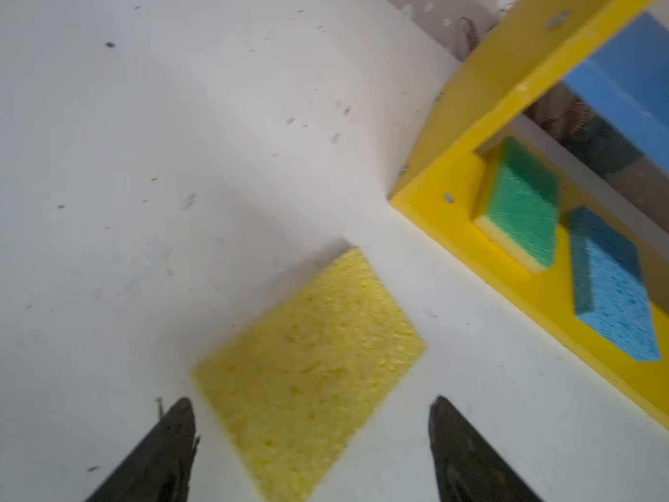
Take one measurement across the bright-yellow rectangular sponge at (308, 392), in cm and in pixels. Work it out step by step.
Physical size ≈ 11.9 cm
Edges: (236, 447), (407, 318)
Apparent size = √((407 - 236)² + (447 - 318)²) = 214 px
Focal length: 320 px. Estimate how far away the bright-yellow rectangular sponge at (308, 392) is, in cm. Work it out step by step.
Depth = focal length · physical size / apparent size = 320 · 11.9 / 214 = 17.8 cm
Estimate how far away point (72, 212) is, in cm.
17.3
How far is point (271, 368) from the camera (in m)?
0.17
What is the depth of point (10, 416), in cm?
13.3
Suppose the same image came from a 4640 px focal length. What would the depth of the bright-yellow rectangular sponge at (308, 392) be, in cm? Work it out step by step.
Depth = focal length · physical size / apparent size = 4640 · 11.9 / 214 = 258.0 cm
